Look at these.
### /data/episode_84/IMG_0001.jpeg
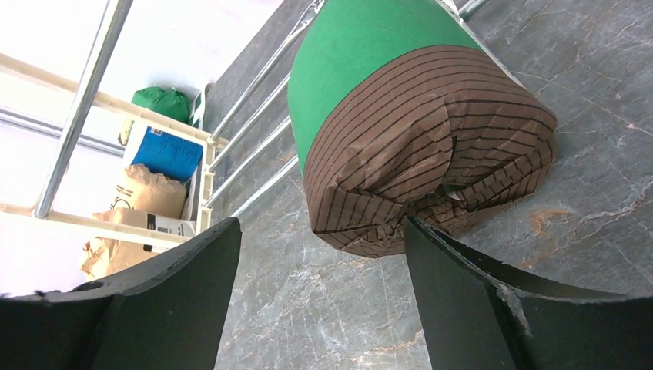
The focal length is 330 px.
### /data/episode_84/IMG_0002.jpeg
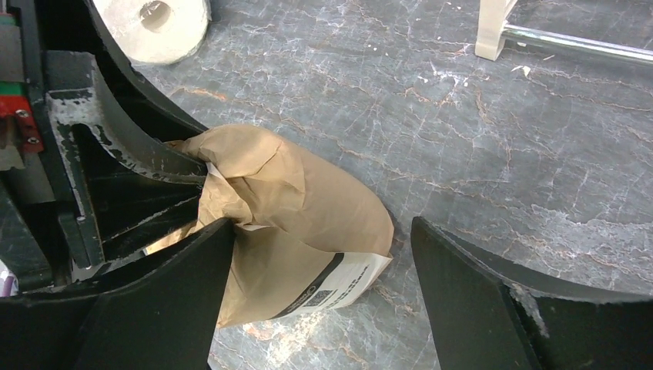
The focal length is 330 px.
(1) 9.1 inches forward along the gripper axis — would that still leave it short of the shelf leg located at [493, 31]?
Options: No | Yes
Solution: No
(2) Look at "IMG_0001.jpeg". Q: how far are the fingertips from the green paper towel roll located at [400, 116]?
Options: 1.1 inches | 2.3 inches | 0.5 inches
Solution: 2.3 inches
